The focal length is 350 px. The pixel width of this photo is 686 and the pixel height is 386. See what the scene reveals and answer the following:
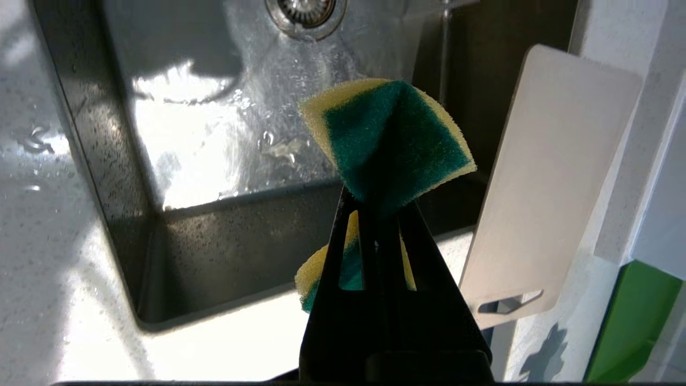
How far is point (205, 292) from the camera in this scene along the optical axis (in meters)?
0.33

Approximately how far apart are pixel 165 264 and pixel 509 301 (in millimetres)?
466

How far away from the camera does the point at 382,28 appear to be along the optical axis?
531mm

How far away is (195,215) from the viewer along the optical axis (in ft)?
1.53

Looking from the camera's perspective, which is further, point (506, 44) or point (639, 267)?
point (639, 267)

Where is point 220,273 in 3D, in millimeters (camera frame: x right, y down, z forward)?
(-127, 78, 358)

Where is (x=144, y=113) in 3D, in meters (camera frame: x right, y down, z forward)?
(-0.236, -0.100, 0.409)

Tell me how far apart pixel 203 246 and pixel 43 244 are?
179 mm

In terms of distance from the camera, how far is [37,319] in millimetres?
243

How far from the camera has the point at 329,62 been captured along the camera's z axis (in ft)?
1.68

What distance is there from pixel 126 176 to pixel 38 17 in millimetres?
172

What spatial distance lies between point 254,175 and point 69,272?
0.28m

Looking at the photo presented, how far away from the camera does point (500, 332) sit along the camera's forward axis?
0.58 metres

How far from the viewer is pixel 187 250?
0.40 metres

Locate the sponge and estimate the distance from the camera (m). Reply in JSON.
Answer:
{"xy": [388, 136], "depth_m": 0.099}

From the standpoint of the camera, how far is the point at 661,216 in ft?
1.70

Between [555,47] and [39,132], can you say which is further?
[555,47]

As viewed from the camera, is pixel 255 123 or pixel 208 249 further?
pixel 255 123
